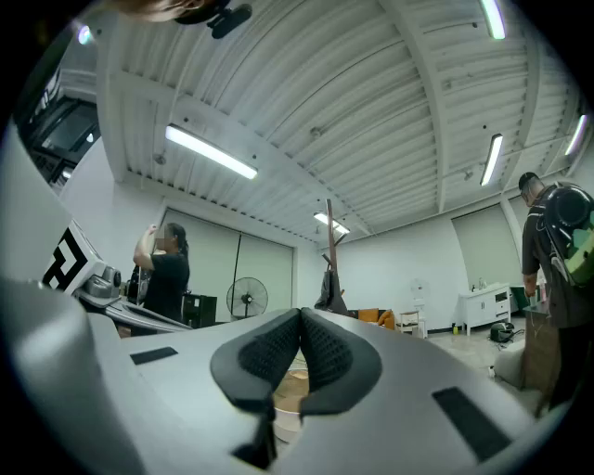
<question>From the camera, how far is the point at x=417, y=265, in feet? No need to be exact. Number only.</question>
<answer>11</answer>
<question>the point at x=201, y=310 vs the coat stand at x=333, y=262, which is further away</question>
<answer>point at x=201, y=310</answer>
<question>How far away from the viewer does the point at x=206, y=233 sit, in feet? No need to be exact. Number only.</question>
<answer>11</answer>
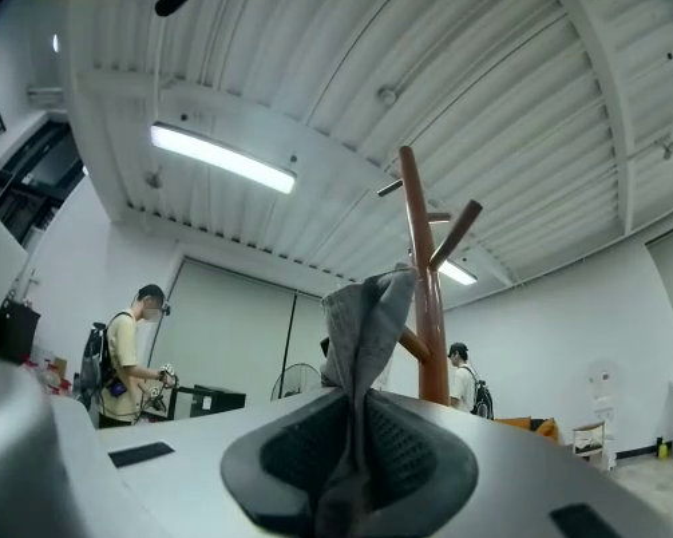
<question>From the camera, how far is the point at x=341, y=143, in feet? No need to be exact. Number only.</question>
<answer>6</answer>
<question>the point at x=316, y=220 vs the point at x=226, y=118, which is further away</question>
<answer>point at x=316, y=220</answer>
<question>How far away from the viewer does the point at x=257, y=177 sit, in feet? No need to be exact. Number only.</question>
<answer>6</answer>
